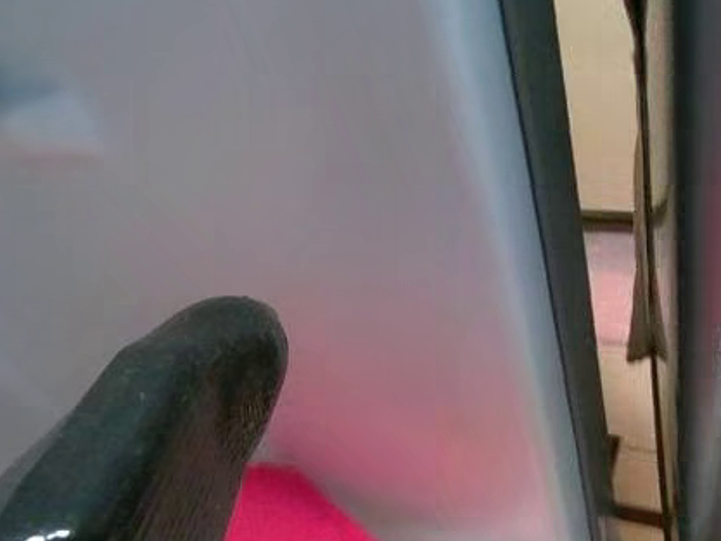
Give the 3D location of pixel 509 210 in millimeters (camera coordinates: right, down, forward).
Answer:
(25, -10, 116)

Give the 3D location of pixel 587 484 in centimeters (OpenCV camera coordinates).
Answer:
(5.8, 5.5, 17.4)

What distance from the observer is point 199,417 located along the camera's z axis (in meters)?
0.072

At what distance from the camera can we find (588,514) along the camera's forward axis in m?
0.181

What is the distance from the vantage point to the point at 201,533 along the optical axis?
7.5cm

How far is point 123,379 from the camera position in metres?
0.071

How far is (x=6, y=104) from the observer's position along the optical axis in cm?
14.0

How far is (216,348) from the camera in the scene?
3.16 inches

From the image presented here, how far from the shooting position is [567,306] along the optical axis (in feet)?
0.453

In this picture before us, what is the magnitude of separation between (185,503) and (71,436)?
1.3 cm

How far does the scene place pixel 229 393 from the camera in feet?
0.267

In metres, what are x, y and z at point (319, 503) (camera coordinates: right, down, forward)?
(-0.012, 0.067, 0.205)

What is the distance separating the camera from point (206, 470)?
0.075m

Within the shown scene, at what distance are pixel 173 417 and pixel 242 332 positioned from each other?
22 millimetres

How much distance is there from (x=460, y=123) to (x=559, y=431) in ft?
0.266
